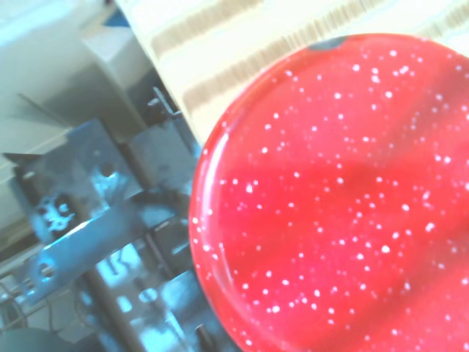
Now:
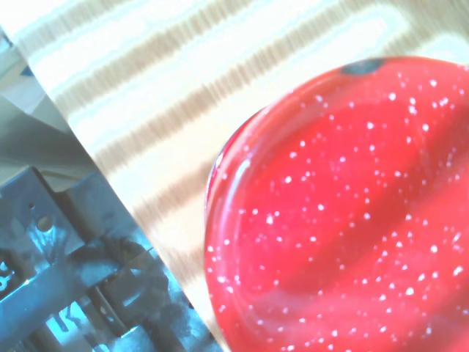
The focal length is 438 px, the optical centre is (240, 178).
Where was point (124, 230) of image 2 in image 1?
[177, 182]
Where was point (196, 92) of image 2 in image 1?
[276, 42]
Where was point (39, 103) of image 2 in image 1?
[118, 52]
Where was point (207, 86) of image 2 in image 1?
[285, 38]
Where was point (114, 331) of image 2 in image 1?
[164, 275]
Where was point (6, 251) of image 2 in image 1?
[66, 195]
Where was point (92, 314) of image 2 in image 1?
[145, 258]
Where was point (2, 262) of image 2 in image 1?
[63, 204]
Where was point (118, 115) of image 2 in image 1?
[205, 58]
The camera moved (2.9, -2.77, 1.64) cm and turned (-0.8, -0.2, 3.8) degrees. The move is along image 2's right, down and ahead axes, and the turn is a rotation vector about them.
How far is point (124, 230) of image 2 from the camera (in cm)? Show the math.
Match in image 1: (177, 182)
Lens distortion: small
With the camera's turn undone = (177, 182) rotated by (0.8, 0.2, -3.8) degrees = (179, 180)
Disparity in x = 179 - 124 = 55 px
Pixels from centre = 179 - 240 = -61 px
Depth = (focal length * move right - pixels from centre * move ahead) / disparity = (438 * 2.9 - (-61) * 1.64) / 55 = (1270.2 - (-100.04)) / 55 = 1370.24 / 55 = 24.9 cm
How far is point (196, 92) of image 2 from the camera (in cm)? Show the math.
Match in image 1: (276, 42)
Lens distortion: small
With the camera's turn undone = (276, 42) rotated by (0.8, 0.2, -3.8) degrees = (268, 33)
Disparity in x = 268 - 196 = 72 px
Pixels from centre = 268 - 240 = 28 px
Depth = (focal length * move right - pixels from centre * move ahead) / disparity = (438 * 2.9 - 28 * 1.64) / 72 = (1270.2 - 45.92) / 72 = 1224.28 / 72 = 17.0 cm
